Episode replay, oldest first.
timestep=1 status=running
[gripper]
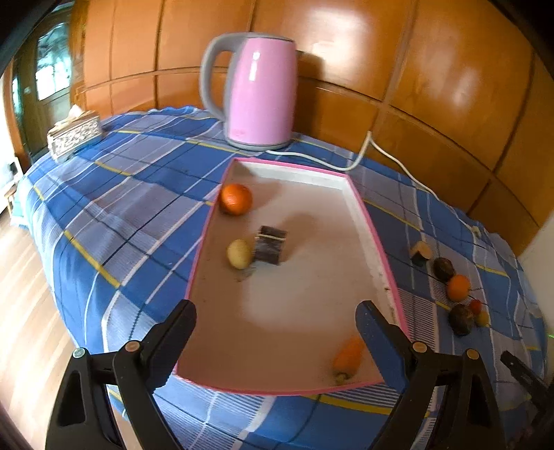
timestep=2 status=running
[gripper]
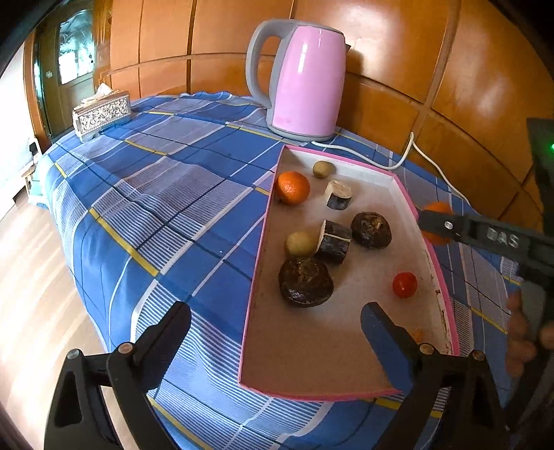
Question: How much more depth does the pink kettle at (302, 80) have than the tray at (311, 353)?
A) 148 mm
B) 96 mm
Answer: A)

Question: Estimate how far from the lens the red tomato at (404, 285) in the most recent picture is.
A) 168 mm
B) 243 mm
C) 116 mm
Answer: A)

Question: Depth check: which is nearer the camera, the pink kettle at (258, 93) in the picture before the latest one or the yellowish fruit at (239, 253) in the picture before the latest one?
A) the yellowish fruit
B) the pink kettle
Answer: A)

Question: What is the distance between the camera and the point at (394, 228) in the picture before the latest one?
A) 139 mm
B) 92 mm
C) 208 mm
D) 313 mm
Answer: D)

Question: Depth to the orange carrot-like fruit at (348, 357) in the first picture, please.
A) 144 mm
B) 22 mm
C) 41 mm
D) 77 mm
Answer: A)

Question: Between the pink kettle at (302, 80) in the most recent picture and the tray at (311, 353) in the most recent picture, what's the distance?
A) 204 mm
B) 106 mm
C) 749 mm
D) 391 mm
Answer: D)

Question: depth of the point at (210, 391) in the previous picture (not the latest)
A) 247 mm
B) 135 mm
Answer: B)

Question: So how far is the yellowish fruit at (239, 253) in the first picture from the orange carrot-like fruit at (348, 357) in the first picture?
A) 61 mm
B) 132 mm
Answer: B)

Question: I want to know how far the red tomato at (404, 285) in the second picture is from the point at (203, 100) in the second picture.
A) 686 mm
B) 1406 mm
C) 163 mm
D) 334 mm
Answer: A)

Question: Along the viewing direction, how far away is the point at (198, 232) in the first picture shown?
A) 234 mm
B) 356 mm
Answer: A)

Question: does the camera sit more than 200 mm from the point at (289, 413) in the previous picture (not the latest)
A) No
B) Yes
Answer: A)

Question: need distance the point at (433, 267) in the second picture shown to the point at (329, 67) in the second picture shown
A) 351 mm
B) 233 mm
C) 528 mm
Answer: A)

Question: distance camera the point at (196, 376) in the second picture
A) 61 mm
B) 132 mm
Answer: B)

